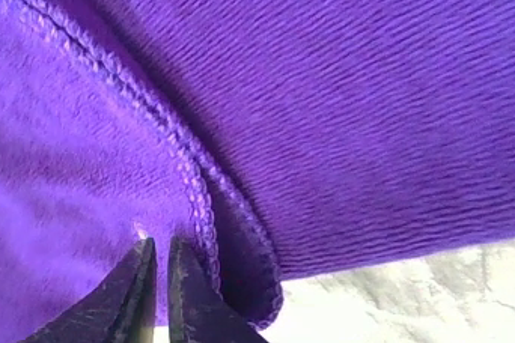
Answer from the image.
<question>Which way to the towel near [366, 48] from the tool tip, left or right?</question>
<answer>right</answer>
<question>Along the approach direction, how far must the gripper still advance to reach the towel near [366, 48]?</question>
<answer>0.006 metres</answer>
